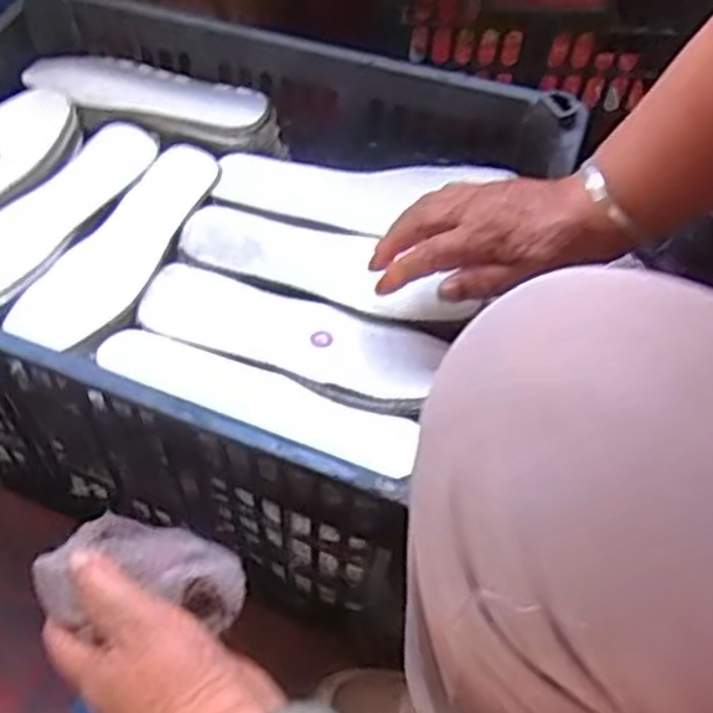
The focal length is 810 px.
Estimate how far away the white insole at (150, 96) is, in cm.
70.7
